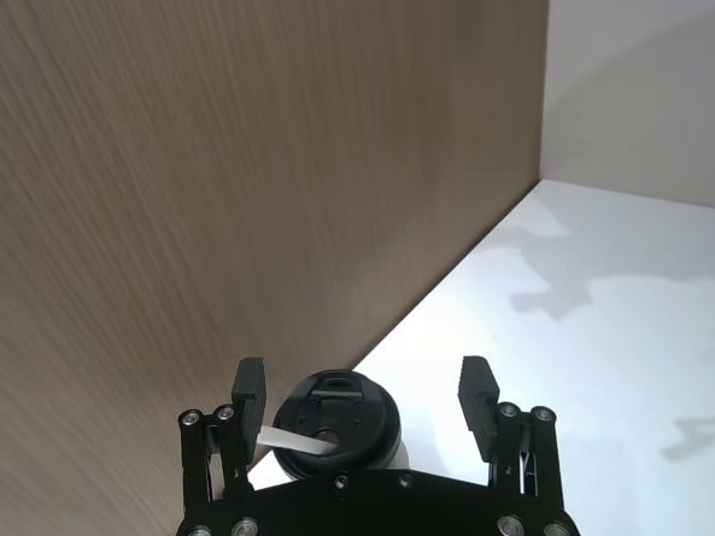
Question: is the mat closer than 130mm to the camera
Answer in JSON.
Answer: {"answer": null}

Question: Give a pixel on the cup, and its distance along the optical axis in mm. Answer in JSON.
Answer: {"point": [333, 422], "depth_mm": 312}

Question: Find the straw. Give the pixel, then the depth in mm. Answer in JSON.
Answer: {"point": [296, 437], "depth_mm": 273}

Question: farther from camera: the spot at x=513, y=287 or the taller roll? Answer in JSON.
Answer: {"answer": null}

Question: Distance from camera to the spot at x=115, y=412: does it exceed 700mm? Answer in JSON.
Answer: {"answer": false}

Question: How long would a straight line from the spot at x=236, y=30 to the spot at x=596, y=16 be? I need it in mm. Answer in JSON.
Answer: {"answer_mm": 483}

